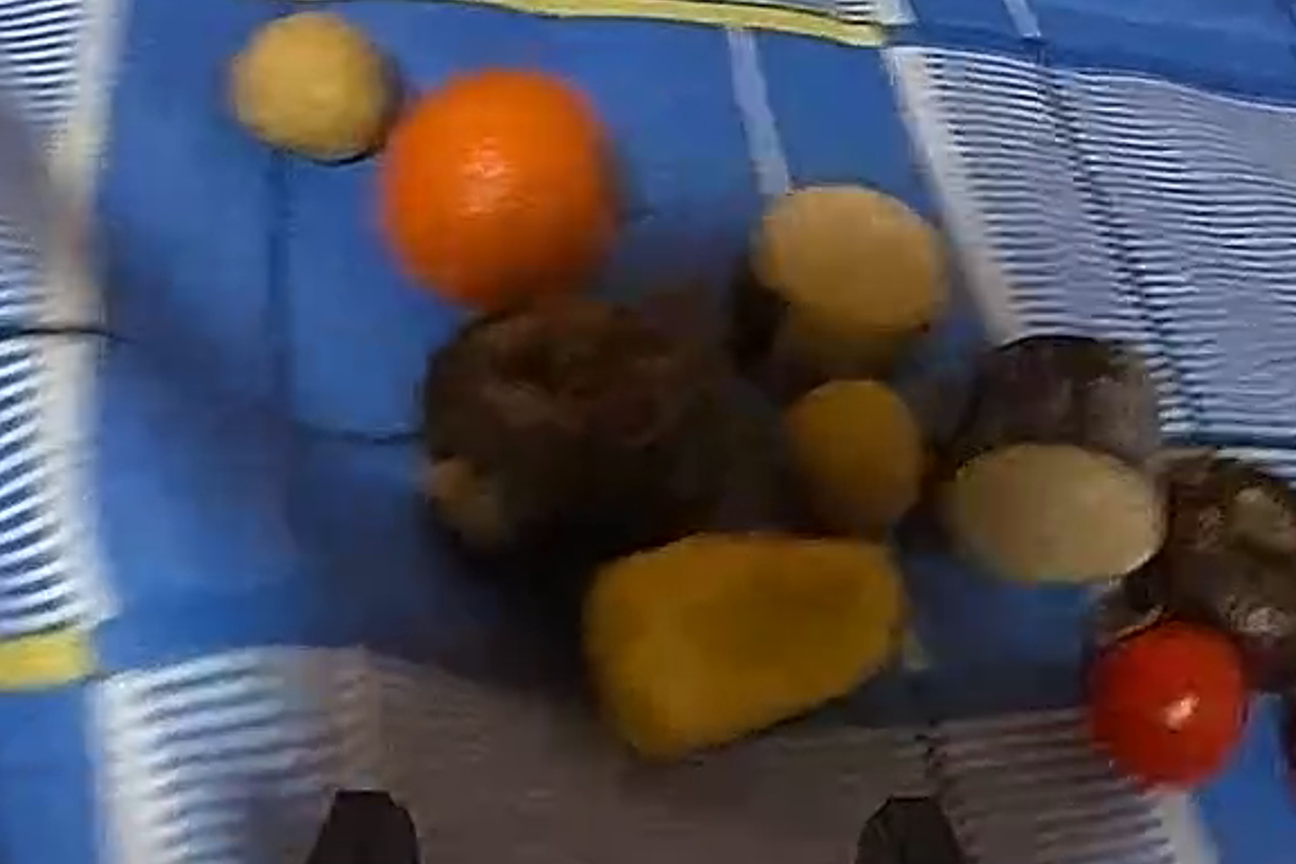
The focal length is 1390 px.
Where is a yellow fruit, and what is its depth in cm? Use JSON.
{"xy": [743, 633], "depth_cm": 17.6}
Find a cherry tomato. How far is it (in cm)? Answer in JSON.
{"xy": [1171, 700], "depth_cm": 19.6}
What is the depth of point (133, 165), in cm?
22.7
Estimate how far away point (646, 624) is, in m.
0.173
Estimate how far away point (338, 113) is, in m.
0.229
